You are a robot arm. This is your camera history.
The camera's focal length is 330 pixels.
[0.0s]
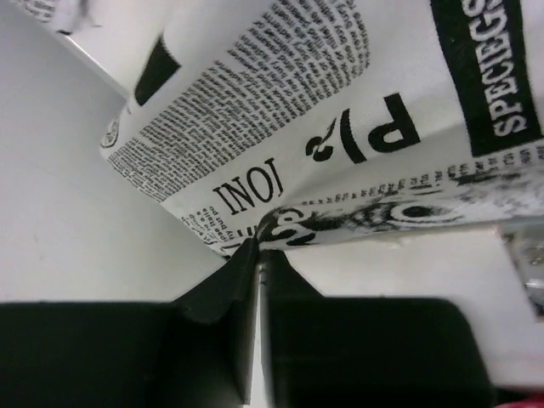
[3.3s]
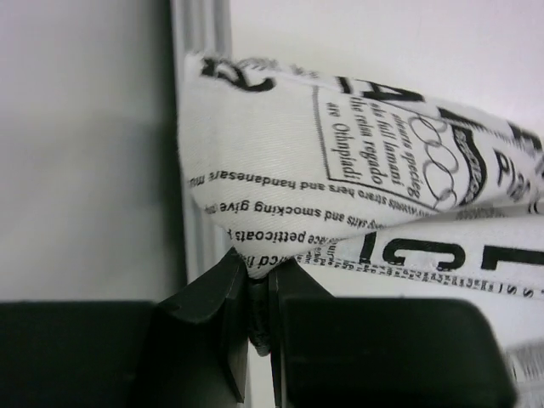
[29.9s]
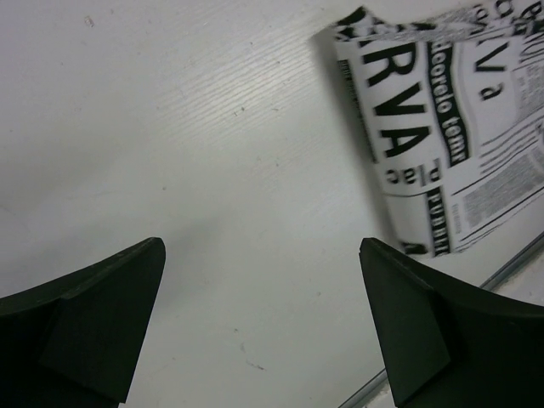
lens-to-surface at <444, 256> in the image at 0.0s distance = 20.5 cm
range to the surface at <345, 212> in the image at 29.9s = 33.7 cm
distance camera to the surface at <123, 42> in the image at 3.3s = 30.8 cm
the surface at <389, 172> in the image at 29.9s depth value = 32.1 cm
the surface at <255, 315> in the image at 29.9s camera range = 32.1 cm
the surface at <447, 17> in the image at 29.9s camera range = 32.6 cm
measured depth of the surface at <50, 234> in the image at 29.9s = 24.9 cm
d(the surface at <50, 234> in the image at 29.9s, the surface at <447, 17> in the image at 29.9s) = 41.4 cm
